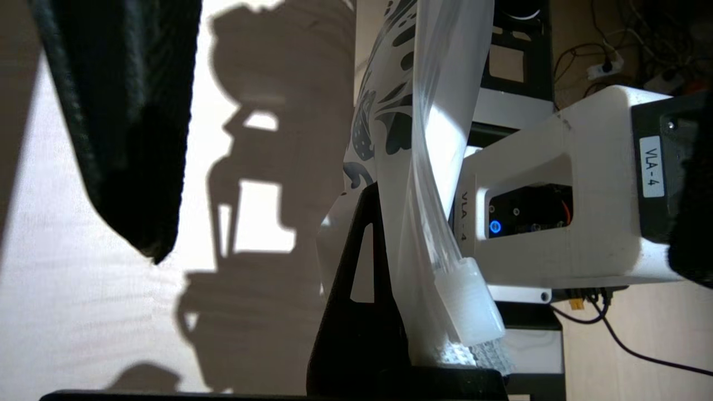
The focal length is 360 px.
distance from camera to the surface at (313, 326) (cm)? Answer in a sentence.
Seen from the camera, the surface at (313, 326) lies at a depth of 25.6 cm.

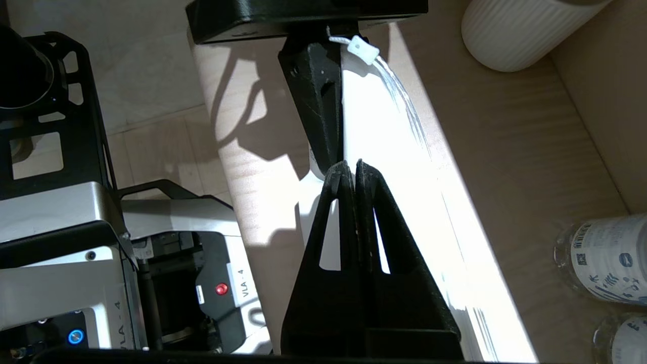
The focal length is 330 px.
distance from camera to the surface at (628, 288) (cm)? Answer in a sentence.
Seen from the camera, the surface at (628, 288) lies at a depth of 23.2 cm.

